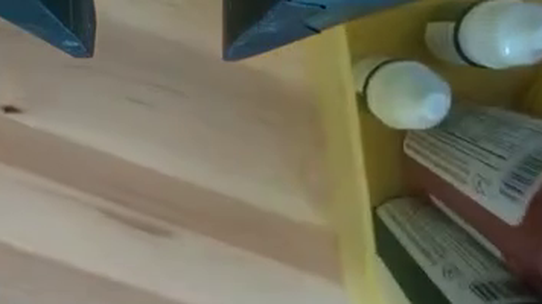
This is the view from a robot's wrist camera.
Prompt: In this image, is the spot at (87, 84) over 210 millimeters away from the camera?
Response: no

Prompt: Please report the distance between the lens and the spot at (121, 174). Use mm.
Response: 170 millimeters

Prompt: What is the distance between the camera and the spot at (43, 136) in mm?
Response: 163 millimeters

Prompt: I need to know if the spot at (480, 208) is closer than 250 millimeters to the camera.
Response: yes

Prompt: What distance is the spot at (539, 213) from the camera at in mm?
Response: 113 millimeters

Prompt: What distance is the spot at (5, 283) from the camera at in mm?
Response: 175 millimeters

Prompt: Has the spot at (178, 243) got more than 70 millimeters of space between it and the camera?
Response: yes

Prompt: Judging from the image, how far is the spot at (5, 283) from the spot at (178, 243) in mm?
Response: 68 millimeters

